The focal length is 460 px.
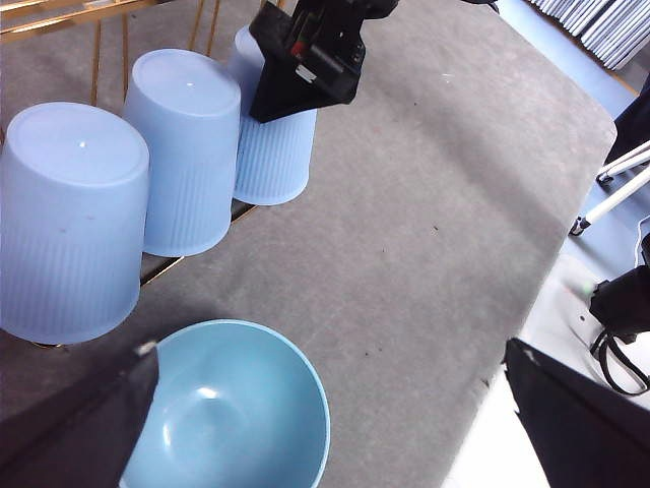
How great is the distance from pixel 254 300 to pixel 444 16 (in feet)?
2.017

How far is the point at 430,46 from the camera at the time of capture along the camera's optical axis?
68.4cm

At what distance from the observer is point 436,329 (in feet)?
1.385

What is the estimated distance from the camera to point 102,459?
0.097 m

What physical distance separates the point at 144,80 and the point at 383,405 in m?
0.281

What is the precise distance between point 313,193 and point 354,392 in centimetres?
19.1

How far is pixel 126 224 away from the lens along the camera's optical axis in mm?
227

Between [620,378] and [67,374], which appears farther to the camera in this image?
[620,378]

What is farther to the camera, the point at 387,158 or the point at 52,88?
the point at 387,158

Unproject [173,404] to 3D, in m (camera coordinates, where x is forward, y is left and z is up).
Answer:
(0.293, 0.101, -0.101)

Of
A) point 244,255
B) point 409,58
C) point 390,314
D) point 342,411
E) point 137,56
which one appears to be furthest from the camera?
point 409,58

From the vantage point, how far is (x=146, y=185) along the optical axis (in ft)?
0.760

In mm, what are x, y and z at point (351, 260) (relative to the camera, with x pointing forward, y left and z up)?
(425, -18, -15)

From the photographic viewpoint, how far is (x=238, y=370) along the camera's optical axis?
309 mm

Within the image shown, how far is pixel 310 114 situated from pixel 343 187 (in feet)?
0.502

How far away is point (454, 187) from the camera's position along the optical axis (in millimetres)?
540

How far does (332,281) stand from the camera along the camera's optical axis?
405 millimetres

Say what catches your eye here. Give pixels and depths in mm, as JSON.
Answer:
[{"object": "bowl", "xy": [239, 408], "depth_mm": 309}]
